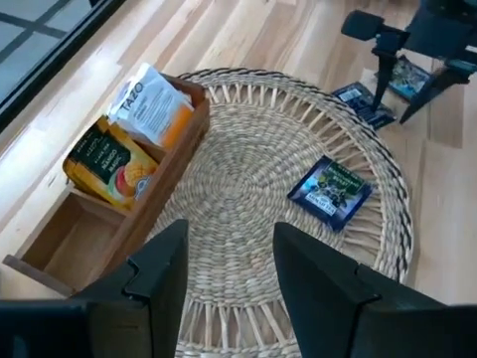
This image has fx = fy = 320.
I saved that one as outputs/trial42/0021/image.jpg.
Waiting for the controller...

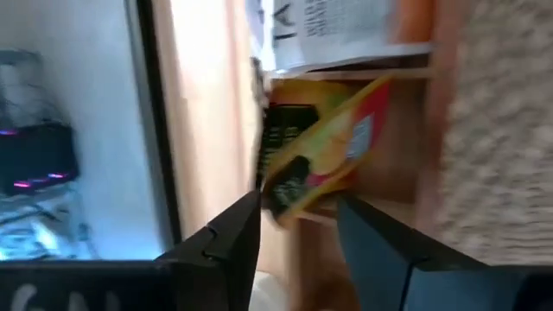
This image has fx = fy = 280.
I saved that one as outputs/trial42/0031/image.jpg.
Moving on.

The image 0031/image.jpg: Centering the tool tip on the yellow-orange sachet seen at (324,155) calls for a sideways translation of 0.01m right.
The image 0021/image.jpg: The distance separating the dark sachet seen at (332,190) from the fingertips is 0.26m.
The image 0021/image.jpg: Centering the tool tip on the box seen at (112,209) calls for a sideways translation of 0.10m left.
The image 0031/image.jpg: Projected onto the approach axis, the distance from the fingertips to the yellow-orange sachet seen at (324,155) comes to 0.02m.
